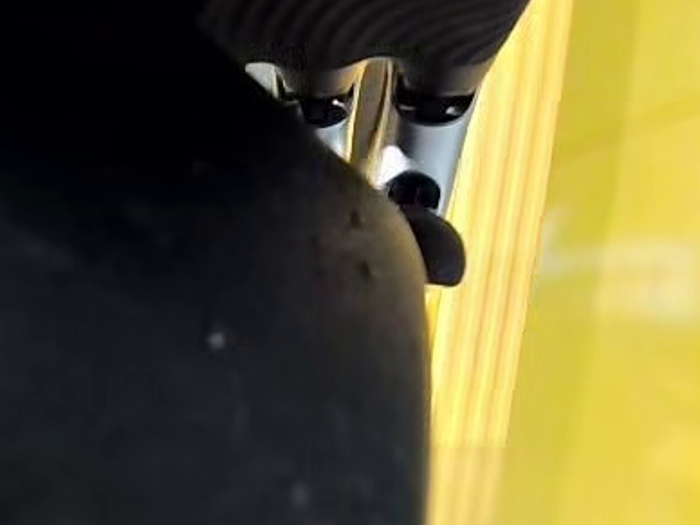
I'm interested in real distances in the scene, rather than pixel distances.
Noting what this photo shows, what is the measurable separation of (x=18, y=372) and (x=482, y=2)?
7.2 cm

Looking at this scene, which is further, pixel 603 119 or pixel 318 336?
pixel 603 119

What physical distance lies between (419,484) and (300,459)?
0.62 inches

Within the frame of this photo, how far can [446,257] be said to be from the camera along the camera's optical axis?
0.104 m

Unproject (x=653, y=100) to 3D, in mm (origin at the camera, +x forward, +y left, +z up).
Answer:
(557, -262, 138)

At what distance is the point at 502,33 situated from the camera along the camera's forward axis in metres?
0.093

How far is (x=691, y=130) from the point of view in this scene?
52.1 cm

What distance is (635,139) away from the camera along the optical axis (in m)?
0.568

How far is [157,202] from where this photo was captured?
50 mm

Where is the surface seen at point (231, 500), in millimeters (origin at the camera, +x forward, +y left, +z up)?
(43, 9, -19)

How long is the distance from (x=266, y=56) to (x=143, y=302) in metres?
0.048

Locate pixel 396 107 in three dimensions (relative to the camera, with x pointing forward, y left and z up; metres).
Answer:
(0.110, -0.008, 0.028)

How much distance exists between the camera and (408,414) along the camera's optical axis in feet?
0.192

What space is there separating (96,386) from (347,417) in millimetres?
23

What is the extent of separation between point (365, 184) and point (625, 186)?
56.4 centimetres

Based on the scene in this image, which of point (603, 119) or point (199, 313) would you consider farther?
point (603, 119)

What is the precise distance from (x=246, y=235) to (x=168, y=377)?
0.051ft

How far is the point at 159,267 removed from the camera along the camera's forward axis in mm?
47

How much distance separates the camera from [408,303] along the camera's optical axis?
0.066 m

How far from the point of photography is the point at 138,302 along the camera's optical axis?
45mm
